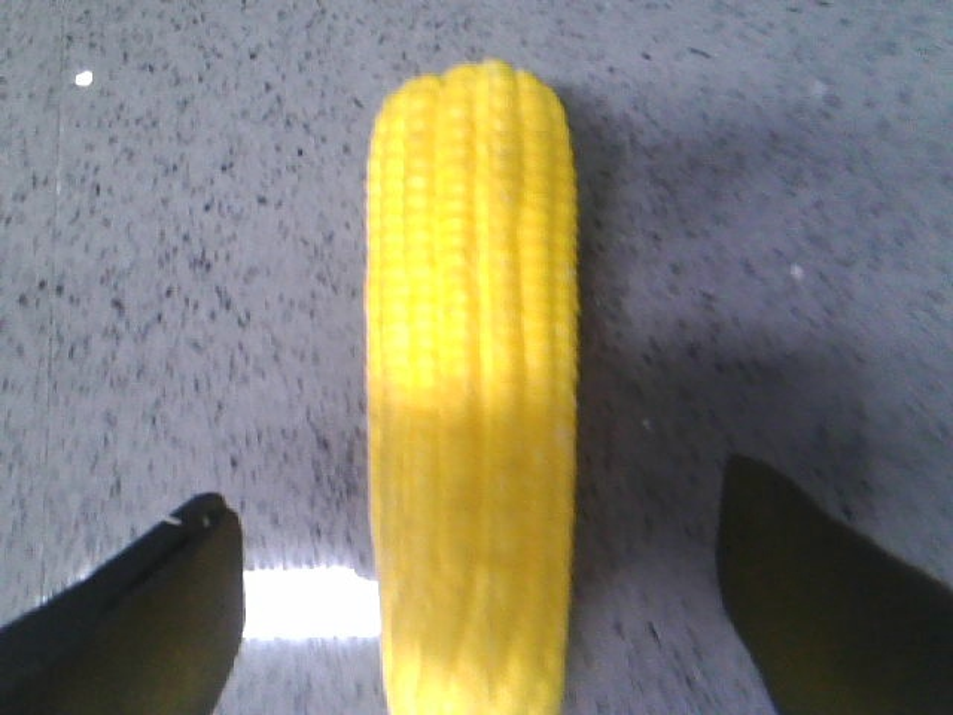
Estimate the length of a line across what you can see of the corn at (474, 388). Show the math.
Actual span ~ 4.7 cm
Endpoints: (368, 388), (575, 388)
Span in pixels = 575 - 368 = 207 px
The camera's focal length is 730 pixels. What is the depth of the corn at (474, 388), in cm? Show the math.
Depth = focal length * actual span / span in pixels = 730 * 4.7 / 207 = 16.6 cm
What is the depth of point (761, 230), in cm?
20.3
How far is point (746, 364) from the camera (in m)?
0.199
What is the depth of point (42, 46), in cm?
21.7
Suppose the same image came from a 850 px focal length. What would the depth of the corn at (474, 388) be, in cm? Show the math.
Depth = focal length * actual span / span in pixels = 850 * 4.7 / 207 = 19.3 cm
